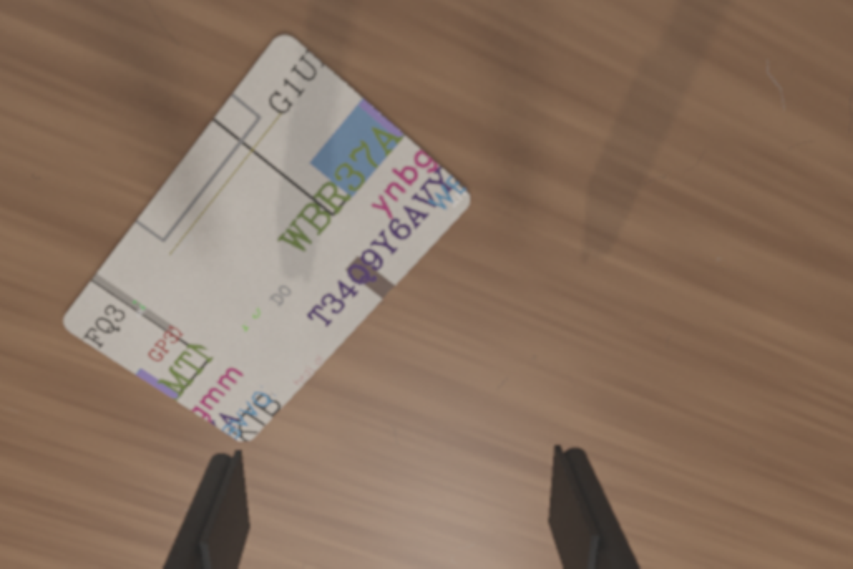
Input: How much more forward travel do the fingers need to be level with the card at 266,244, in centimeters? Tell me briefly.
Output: The approach depth from the fingertips to the card at 266,244 is about 3.6 centimeters.
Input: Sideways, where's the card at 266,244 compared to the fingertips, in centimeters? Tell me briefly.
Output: Laterally, the card at 266,244 lies away from the gripper tips by 3.0 centimeters left.
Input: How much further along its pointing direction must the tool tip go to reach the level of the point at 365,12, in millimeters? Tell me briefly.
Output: The gripper's remaining advance to be level with the point at 365,12 is 36 millimeters.
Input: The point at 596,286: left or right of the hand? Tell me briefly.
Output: In this image, the point at 596,286 sits on the gripper's right.
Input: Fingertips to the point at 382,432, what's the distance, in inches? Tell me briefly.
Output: The gap from the gripper tips to the point at 382,432 is around 1.6 inches.
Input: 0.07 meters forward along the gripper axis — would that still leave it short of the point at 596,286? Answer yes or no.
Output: no
